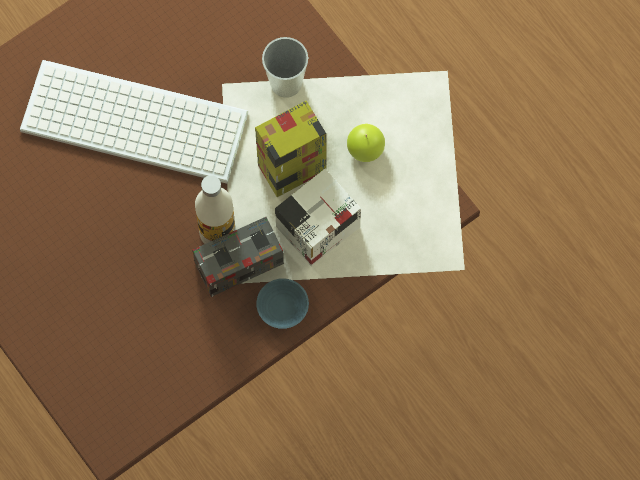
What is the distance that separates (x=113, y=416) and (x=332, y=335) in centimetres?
108.9

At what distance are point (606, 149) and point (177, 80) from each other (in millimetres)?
1286

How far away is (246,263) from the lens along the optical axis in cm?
372.1

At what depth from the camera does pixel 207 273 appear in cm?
371.6

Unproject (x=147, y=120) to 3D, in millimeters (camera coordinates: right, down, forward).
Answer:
(-287, -199, 3858)

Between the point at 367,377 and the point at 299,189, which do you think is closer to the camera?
the point at 299,189

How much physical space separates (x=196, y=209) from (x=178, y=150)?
195 millimetres

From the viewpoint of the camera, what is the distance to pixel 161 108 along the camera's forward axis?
386.8 centimetres

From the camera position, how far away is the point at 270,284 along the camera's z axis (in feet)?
12.35

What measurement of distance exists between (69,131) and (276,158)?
15.64 inches

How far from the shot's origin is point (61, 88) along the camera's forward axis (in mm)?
3879

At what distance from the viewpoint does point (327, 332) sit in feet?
15.57

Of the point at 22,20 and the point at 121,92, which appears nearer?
the point at 121,92

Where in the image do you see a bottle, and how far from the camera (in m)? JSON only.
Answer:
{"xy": [214, 210], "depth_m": 3.652}

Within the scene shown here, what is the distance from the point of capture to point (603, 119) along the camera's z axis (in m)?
4.89

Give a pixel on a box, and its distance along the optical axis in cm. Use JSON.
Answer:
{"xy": [238, 256], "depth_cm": 372.5}

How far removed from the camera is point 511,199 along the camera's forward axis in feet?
15.86

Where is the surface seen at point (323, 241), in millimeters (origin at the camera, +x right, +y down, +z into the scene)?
(6, 2, 3724)
